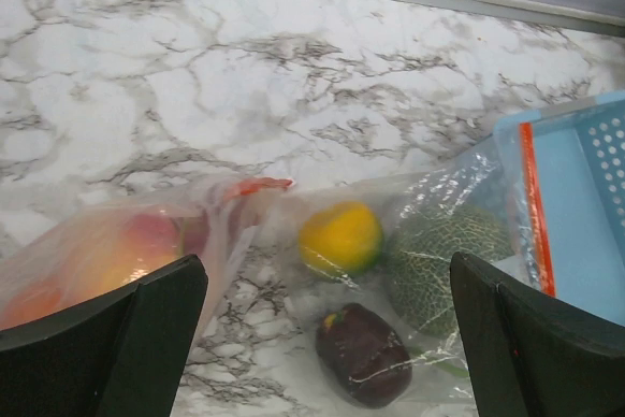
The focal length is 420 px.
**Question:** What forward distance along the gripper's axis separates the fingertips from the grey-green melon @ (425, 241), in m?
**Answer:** 0.115 m

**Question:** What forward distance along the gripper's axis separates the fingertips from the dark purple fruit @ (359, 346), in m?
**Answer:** 0.050 m

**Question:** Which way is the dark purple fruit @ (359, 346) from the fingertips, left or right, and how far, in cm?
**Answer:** right 1.7 cm

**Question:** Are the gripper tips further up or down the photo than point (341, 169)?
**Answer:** down

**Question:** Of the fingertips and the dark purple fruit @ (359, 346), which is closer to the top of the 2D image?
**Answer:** the fingertips

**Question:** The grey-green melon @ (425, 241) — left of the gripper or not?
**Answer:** no

